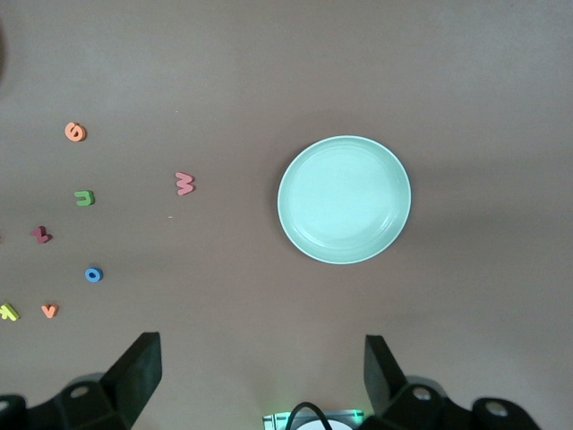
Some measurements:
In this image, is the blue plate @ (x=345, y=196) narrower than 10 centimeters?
Nope.
